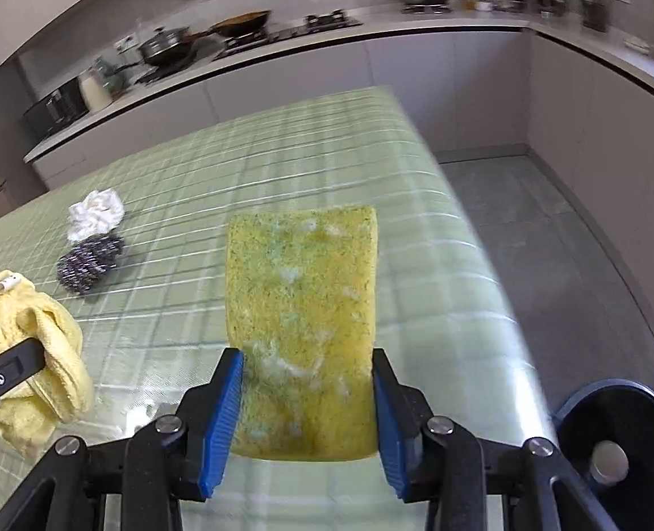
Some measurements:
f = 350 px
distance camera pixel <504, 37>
It's roughly 124.2 cm from the lens.
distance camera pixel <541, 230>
It's roughly 135.1 cm from the lens.
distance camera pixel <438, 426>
It's roughly 7.5 cm from the lens.
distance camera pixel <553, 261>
It's roughly 122.4 cm from the lens.
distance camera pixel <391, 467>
It's roughly 7.5 cm from the lens.
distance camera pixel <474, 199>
It's roughly 156.7 cm from the lens.
